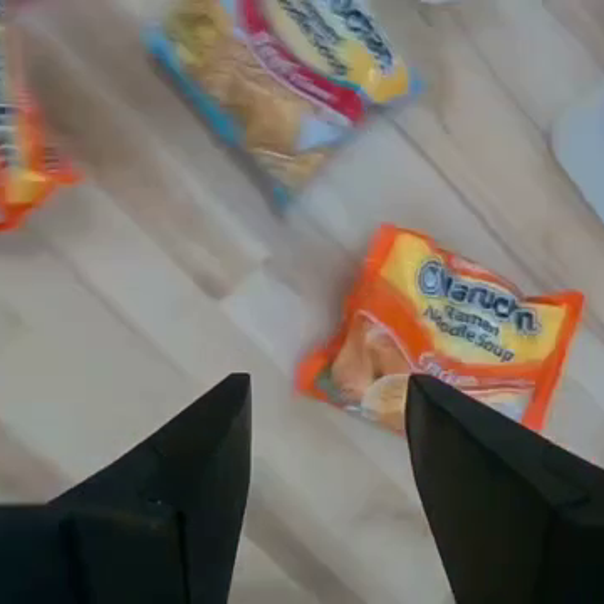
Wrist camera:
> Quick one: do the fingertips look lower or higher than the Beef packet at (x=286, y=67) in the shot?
In the shot, the fingertips appear lower than the Beef packet at (x=286, y=67).
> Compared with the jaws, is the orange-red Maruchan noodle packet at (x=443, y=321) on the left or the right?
From the hand's current position, the orange-red Maruchan noodle packet at (x=443, y=321) is to the right.
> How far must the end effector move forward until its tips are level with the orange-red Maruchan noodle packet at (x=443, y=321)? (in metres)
In the pointing direction, the distance still to close between the jaws and the orange-red Maruchan noodle packet at (x=443, y=321) is 0.186 metres.
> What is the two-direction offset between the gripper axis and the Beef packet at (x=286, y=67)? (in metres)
The in-plane displacement from the gripper axis to the Beef packet at (x=286, y=67) amounts to 0.007 metres to the left and 0.073 metres up.
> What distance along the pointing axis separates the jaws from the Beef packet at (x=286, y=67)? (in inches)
The forward offset of the Beef packet at (x=286, y=67) from the gripper's fingertips along the tool axis is 9.0 inches.
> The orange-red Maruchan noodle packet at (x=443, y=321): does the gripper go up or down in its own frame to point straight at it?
To aim directly at the orange-red Maruchan noodle packet at (x=443, y=321), the end effector must shift, in its own frame, down.
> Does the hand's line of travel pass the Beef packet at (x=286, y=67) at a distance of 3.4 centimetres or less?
nope
